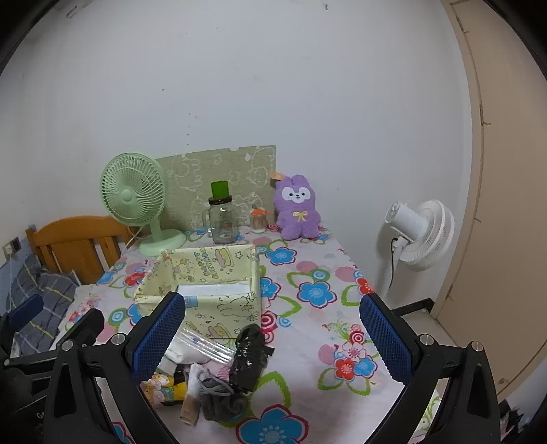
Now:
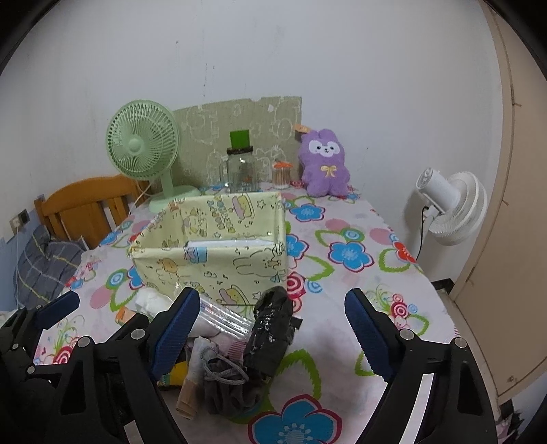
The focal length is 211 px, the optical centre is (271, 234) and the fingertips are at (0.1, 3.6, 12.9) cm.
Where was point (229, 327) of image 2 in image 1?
[217, 355]
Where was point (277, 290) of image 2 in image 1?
[252, 326]
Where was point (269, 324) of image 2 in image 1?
[246, 352]
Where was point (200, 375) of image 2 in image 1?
[197, 391]
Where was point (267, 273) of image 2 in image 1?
[244, 314]
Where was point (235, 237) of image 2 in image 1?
[219, 282]
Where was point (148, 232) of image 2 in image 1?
[147, 280]
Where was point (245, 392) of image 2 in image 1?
[231, 401]
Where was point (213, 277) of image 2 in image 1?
[203, 318]
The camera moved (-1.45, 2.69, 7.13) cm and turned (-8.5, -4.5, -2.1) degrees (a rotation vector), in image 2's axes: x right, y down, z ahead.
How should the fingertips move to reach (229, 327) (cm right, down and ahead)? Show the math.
In image 1: (217, 355)
Lens distortion: too large to triangulate
Depth by eye ≈ 22.9 cm
Right of the camera ≈ -5.0 cm
Down from the camera ≈ 11.1 cm
Offset = (right, down, depth) - fingertips = (-5.0, 11.1, 22.9) - (0.1, 3.6, 12.9) = (-5.1, 7.5, 10.0) cm
Is that point where the fingertips would close? no
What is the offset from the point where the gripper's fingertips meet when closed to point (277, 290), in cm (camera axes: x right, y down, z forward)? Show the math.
In image 1: (252, 326)
Lens distortion: too large to triangulate
Depth by eye ≈ 21.6 cm
Right of the camera ≈ 0.6 cm
Down from the camera ≈ 5.9 cm
Offset = (right, down, depth) - fingertips = (0.6, 5.9, 21.6) - (0.1, 3.6, 12.9) = (0.5, 2.3, 8.7) cm
Is that point where the fingertips would close? no
